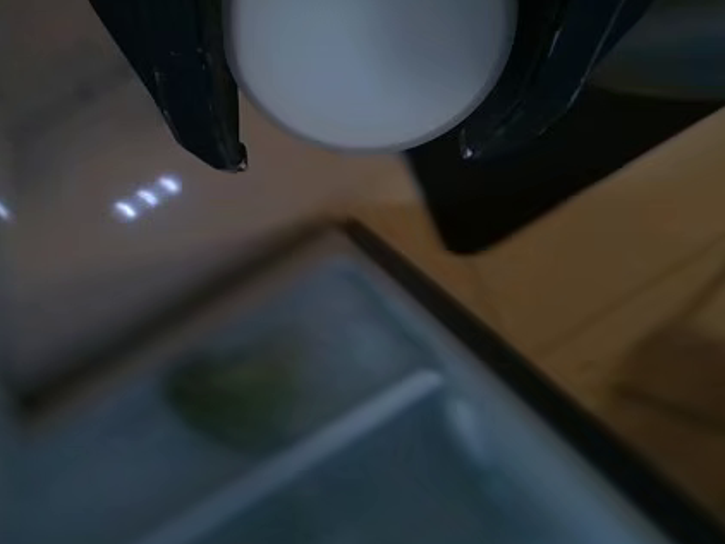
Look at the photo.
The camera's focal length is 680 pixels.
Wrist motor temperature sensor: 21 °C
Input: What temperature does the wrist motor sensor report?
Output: The wrist motor sensor reports a temperature of 21 °C.
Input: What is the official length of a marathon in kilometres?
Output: The official length of a marathon is 42.195 kilometres.
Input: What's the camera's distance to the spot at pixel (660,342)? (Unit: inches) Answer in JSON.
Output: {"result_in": 38.1}
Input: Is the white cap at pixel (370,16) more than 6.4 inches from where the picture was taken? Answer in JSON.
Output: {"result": false}
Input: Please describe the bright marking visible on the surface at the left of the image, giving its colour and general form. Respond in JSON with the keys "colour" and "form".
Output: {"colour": "white", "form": "a short row of small glowing spots"}
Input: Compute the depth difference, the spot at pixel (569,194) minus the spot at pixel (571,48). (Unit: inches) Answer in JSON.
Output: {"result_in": 30.9}
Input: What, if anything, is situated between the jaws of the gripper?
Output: A pale, smooth object with a rounded end is situated between the jaws.
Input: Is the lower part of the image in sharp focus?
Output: No, the lower part of the image is noticeably blurred.
